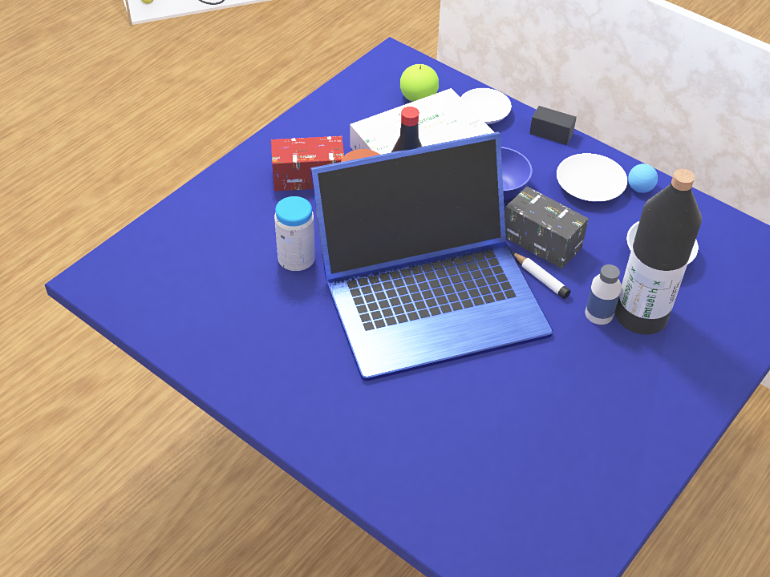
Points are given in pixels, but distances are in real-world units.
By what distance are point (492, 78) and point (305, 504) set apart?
1038 millimetres

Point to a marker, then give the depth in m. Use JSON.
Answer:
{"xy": [543, 276], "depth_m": 1.817}

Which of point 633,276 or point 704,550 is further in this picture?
point 704,550

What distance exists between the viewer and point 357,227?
178.5 centimetres

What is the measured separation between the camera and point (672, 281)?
1.666 metres

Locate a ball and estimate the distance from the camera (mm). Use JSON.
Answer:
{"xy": [642, 178], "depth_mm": 1945}

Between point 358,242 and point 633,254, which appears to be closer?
point 633,254

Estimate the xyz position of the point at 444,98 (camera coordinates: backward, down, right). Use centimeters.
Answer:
(-206.4, -36.4, 11.5)

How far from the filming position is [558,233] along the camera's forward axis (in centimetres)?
180.5

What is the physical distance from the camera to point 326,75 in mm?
3197

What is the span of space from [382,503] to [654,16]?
111.7cm

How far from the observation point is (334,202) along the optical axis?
1754 millimetres

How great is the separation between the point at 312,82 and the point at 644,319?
170.6cm

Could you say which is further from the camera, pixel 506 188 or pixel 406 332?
pixel 506 188

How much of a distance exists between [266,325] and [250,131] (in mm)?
1377

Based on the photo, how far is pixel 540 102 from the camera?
7.865 ft

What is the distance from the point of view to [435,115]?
203.0 cm

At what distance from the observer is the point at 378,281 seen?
1807 millimetres

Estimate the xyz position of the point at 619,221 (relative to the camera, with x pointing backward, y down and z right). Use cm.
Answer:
(-193.2, -12.0, 42.2)
